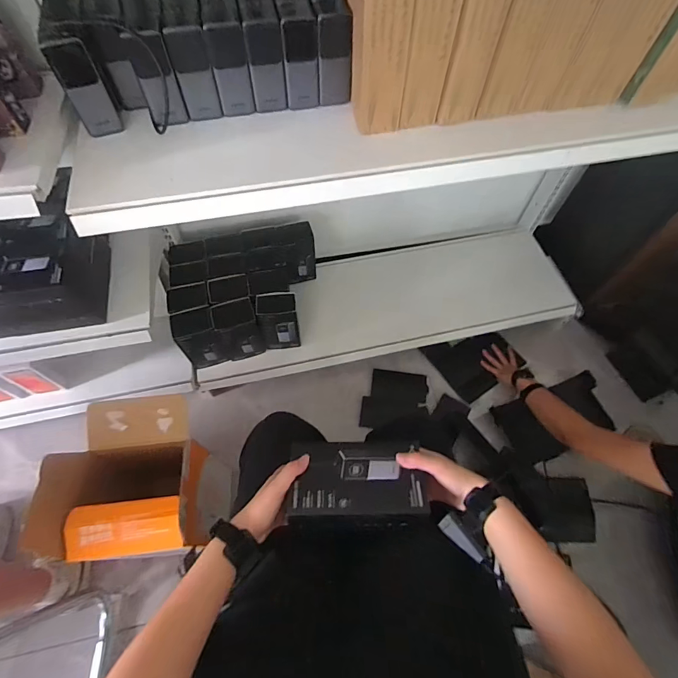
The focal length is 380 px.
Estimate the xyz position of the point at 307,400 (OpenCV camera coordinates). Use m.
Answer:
(-0.105, 0.203, 1.255)

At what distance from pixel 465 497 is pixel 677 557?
3.005 ft

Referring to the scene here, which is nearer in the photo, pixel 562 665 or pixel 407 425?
pixel 562 665

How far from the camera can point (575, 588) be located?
0.397 m

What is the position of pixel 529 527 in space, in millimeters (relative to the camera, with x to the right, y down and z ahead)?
(225, 223, 450)

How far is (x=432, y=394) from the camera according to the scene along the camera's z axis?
1281 millimetres

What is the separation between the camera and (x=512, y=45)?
1.917ft

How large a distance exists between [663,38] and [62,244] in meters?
1.106

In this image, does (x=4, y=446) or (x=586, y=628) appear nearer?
(x=586, y=628)

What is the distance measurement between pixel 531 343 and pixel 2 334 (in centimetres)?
167.8

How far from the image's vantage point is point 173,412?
821 millimetres

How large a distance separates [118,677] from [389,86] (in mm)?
780

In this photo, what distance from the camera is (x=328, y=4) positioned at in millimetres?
574

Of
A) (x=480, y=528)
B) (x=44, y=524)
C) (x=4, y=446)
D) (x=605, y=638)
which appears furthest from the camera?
(x=4, y=446)

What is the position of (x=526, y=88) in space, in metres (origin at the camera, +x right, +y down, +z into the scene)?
(0.320, -0.428, 0.652)

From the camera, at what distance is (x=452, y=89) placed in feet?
2.004

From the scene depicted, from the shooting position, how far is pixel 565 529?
1.143 meters

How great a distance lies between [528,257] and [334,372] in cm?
81.8

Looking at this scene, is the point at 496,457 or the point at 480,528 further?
the point at 496,457

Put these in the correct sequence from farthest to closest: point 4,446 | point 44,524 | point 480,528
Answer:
point 4,446 > point 44,524 > point 480,528

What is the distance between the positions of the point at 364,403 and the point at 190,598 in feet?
2.958

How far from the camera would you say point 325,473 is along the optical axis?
20.17 inches

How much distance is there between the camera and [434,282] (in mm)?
1360
